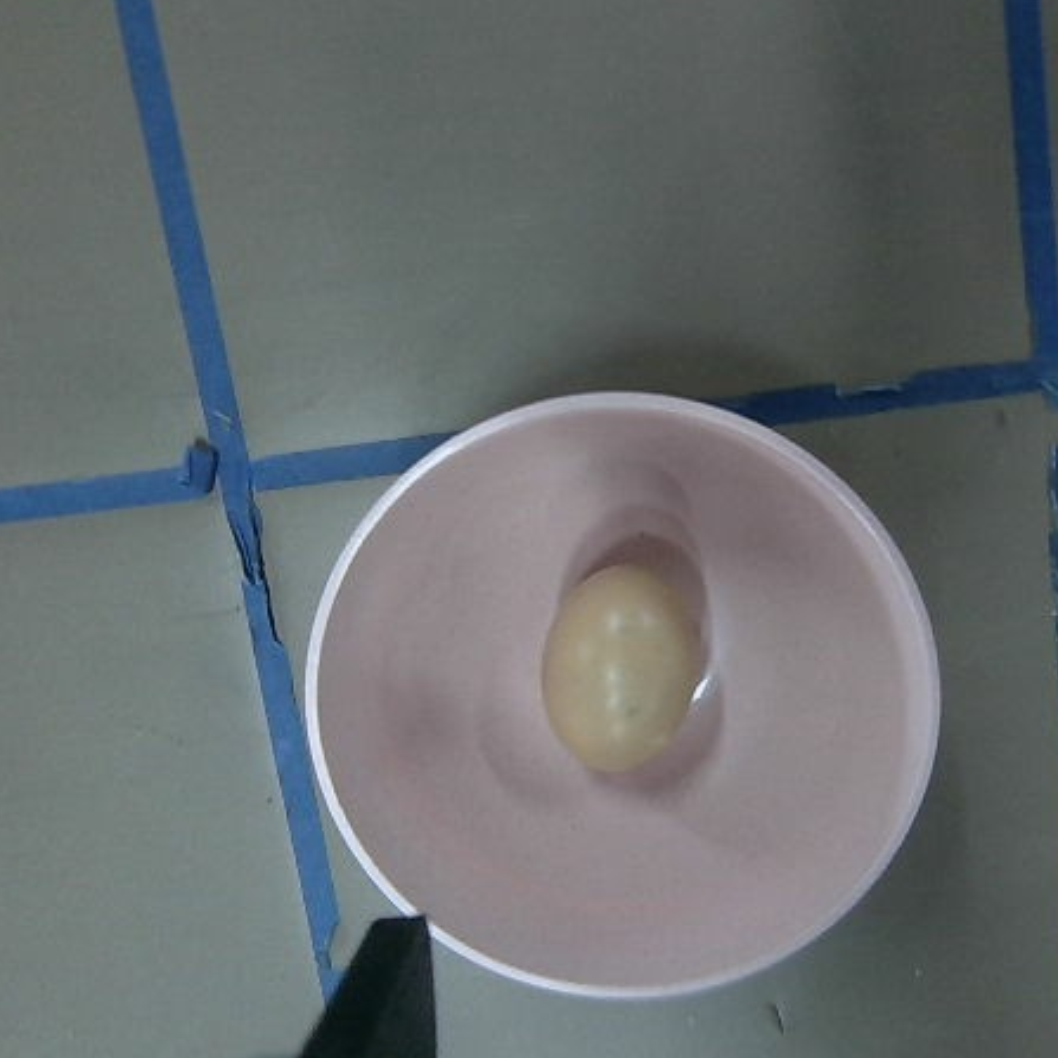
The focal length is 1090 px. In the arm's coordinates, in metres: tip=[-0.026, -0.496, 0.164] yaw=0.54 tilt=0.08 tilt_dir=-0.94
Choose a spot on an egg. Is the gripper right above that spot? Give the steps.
Egg: pixel (623, 659)
Where the gripper would land: (708, 646)
Offset right in the image ≈ -0.024 m
Offset up in the image ≈ 0.005 m
Image right, in the arm's axes = (cos(yaw), sin(yaw)) = (cos(0.54), sin(0.54)) = (0.858, 0.514)
Image up, in the arm's axes = (-sin(yaw), cos(yaw)) = (-0.514, 0.858)
Move = offset right × image right + offset up × image up = -0.024 × (0.858, 0.514) + 0.005 × (-0.514, 0.858) = (-0.023, -0.008) m
Target = tip + move = (-0.026, -0.496) + (-0.023, -0.008) = (-0.049, -0.504) m
Length of the move = √((-0.023)² + (-0.008)²) = 0.024 m
Lined up (within 0.02 m)? 0.024 ≥ 0.02, so no
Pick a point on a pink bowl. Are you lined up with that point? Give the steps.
Pink bowl: pixel (671, 876)
Where the gripper would land: (708, 646)
Offset right in the image ≈ -0.012 m
Offset up in the image ≈ -0.058 m
Image right, in the arm's axes = (cos(yaw), sin(yaw)) = (cos(0.54), sin(0.54)) = (0.858, 0.514)
Image up, in the arm's axes = (-sin(yaw), cos(yaw)) = (-0.514, 0.858)
Move = offset right × image right + offset up × image up = -0.012 × (0.858, 0.514) + (-0.058) × (-0.514, 0.858) = (0.020, -0.056) m
Target = tip + move = (-0.026, -0.496) + (0.020, -0.056) = (-0.006, -0.552) m
Length of the move = √(0.020² + (-0.056)²) = 0.059 m
Lined up (within 0.02 m)? 0.059 ≥ 0.02, so no
